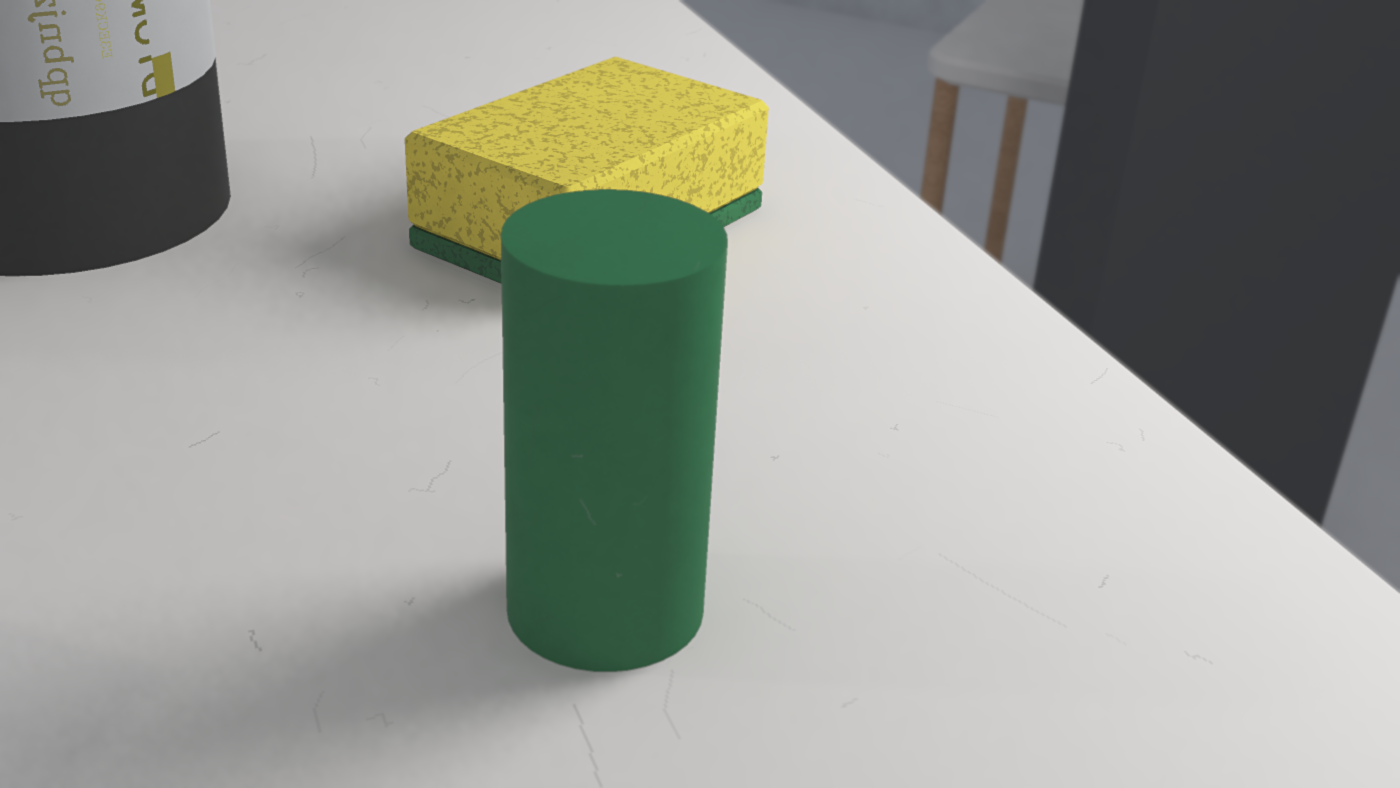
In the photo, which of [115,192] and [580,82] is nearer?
[115,192]

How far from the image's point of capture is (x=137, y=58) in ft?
1.227

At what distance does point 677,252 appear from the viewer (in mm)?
242

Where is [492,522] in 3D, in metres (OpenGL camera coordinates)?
(-0.041, -0.025, -0.306)

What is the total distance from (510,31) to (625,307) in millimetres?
359

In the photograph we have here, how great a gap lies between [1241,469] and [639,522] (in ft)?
0.493

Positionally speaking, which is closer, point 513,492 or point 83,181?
point 513,492

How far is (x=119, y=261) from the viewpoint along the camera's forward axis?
392mm

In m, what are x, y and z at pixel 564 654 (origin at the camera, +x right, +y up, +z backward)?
(-0.023, -0.045, -0.269)

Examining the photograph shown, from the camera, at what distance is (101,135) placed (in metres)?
0.375

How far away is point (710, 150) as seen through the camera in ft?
1.344

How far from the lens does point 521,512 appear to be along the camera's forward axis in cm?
26.1

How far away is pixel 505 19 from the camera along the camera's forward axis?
0.580m

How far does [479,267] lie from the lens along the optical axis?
1.296ft

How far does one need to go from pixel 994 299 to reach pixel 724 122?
84mm

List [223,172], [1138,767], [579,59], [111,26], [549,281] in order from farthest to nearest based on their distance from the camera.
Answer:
[579,59], [223,172], [111,26], [1138,767], [549,281]

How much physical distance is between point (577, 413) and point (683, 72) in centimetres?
31.7
